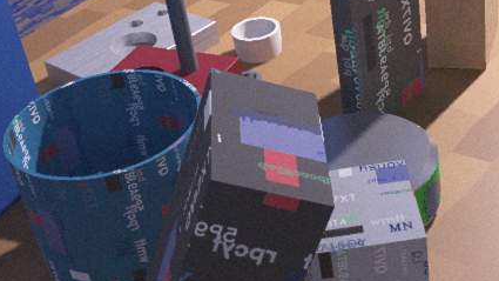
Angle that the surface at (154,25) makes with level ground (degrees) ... 0 deg
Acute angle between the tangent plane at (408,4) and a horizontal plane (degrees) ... 90 deg
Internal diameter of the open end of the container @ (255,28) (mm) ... 29 mm
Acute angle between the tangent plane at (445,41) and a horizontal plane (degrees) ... 90 deg
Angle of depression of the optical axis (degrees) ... 33 deg
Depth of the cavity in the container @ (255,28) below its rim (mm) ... 15 mm
